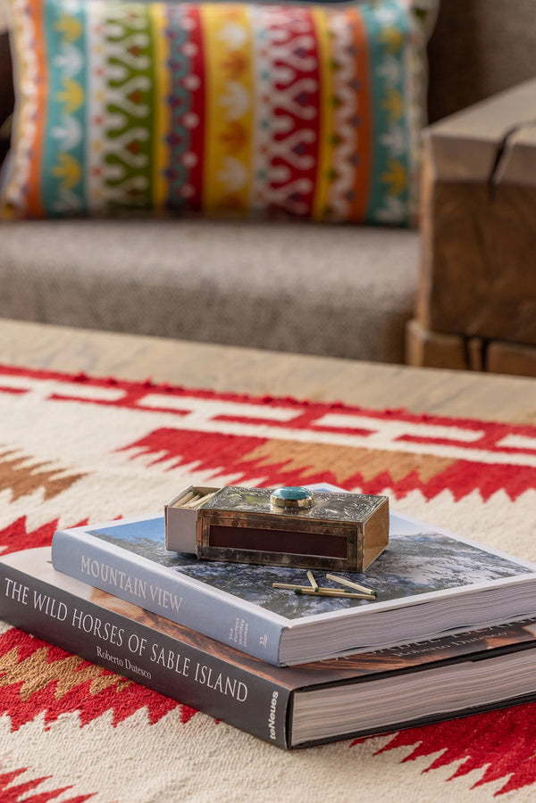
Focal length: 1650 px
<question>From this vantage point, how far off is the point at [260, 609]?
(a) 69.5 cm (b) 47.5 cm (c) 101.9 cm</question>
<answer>(c)</answer>
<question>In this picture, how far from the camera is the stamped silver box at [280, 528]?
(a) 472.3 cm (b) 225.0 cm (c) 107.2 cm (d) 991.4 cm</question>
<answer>(c)</answer>
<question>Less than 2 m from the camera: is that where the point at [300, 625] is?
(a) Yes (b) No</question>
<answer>(a)</answer>
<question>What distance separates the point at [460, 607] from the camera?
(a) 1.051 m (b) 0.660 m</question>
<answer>(a)</answer>
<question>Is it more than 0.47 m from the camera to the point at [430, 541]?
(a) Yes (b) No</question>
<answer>(a)</answer>
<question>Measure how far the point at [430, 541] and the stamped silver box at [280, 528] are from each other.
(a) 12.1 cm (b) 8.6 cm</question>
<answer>(a)</answer>
